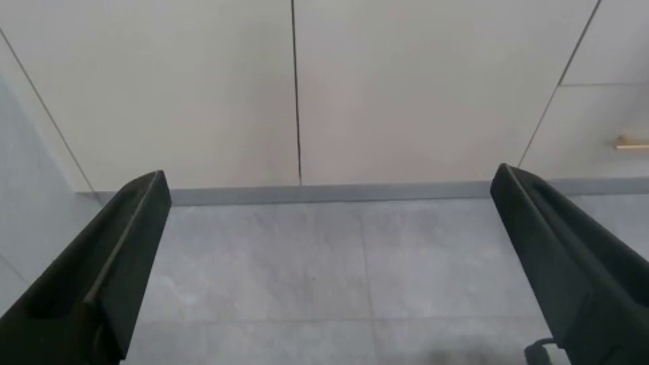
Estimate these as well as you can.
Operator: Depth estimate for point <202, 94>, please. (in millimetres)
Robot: roughly 688 mm
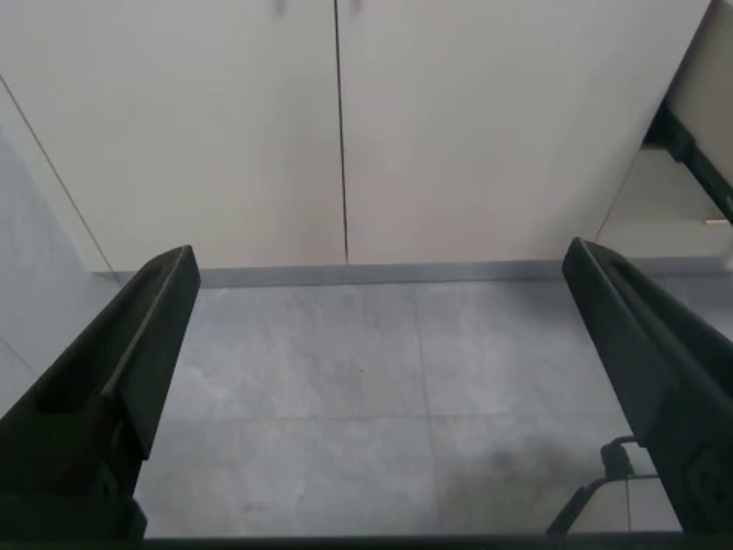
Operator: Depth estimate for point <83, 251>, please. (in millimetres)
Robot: roughly 804 mm
